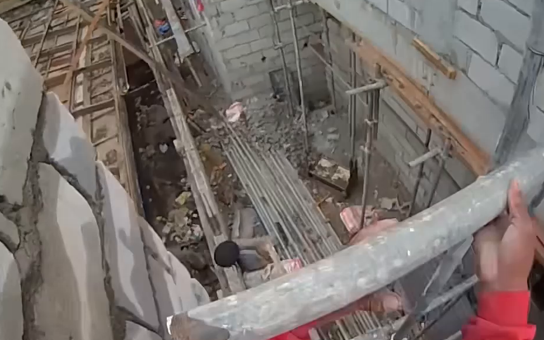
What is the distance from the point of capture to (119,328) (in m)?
0.528

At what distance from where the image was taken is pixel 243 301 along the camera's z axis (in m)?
0.283

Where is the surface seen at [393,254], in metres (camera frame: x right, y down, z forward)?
(0.113, 0.075, 0.308)

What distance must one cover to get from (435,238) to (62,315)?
449 mm

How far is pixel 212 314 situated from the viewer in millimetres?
274

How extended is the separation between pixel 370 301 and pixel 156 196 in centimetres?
629.6

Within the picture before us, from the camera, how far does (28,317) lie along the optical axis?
1.010 ft

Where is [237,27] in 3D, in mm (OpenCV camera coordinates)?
(-497, -2315, 5491)

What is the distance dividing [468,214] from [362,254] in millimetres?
133

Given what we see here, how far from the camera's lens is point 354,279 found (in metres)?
0.296

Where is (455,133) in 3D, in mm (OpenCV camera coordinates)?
(1379, -267, 2412)

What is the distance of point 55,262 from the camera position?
0.419 meters

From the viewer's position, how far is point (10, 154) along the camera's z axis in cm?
40.4

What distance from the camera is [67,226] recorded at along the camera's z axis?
49.9 cm

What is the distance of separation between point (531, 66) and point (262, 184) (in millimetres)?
5446

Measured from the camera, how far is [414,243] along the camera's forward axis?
31.3 cm
